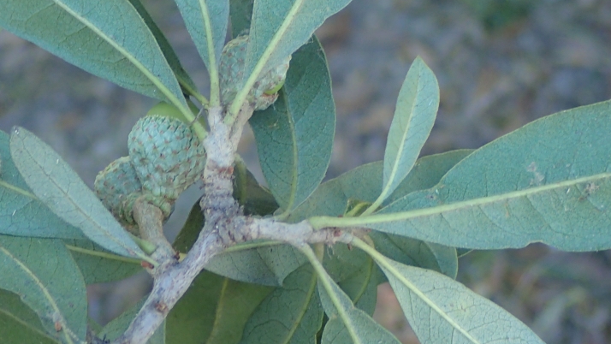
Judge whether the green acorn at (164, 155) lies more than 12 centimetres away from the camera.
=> yep
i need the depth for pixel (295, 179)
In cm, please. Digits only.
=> 22.1
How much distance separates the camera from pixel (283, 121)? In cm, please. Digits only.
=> 22.8
